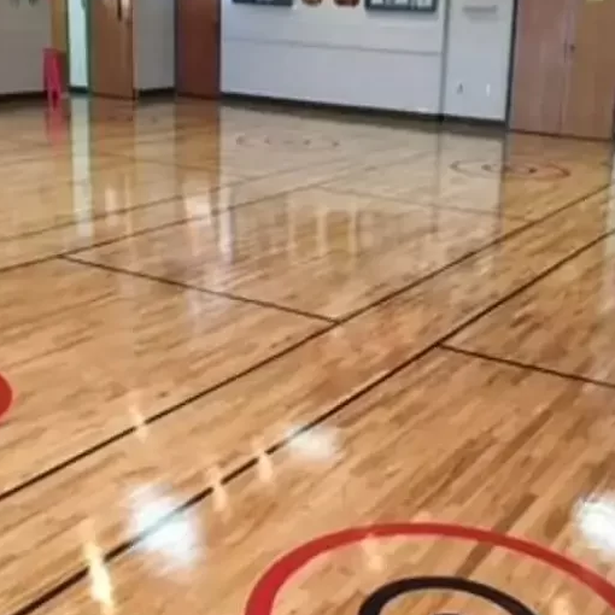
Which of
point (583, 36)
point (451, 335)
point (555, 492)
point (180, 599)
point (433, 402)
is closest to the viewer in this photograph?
point (180, 599)

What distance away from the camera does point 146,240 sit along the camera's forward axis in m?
7.55

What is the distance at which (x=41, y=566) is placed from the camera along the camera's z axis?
10.8 feet

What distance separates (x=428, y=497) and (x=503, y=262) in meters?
3.69

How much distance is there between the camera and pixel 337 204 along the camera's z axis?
29.6 feet

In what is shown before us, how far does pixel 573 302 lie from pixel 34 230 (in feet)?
11.6

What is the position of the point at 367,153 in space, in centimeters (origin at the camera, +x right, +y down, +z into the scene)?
(59, -152, 1177)

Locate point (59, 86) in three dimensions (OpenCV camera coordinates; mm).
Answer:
(-3162, -2807, 15063)

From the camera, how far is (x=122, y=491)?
3802 millimetres

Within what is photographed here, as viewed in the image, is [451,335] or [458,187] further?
[458,187]

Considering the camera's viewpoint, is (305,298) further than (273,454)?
Yes

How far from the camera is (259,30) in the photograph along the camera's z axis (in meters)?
15.4

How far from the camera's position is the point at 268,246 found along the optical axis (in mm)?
7528

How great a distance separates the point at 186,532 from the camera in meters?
3.55

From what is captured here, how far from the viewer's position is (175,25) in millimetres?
16076

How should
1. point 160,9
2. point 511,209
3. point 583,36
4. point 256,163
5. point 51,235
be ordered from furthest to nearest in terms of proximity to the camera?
point 160,9, point 583,36, point 256,163, point 511,209, point 51,235

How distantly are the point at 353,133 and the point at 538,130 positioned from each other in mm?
2146

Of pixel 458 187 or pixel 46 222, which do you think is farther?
pixel 458 187

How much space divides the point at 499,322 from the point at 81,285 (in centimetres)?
227

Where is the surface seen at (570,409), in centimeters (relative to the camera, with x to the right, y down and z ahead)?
(108, 42, 480)

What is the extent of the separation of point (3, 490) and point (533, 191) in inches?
275

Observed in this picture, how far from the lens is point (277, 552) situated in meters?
3.45

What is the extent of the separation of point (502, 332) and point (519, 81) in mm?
8358
